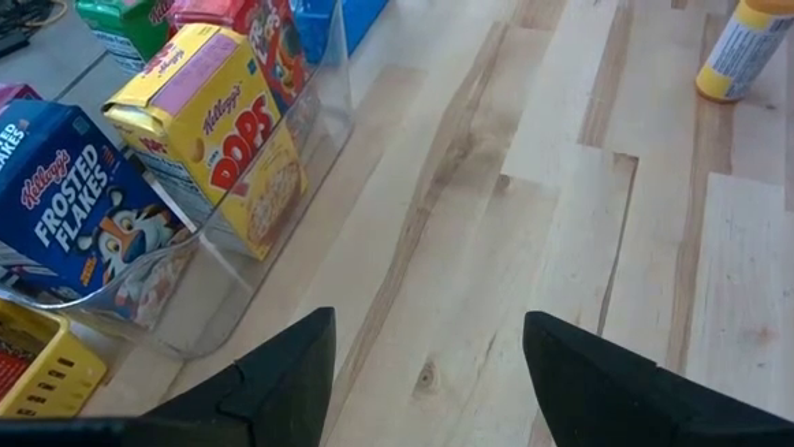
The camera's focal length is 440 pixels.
Input: The gripper must shift which way to line up with the yellow box at pixel column 193, row 115, left or right?
Output: Left.
Input: The distance from the gripper fingertips to the yellow-capped bottle is what?
Output: 0.329 m.
Input: Tool tip moves 0.2 m along its heading. Still short of the yellow box at pixel column 193, row 115 afterwards?
Output: No.
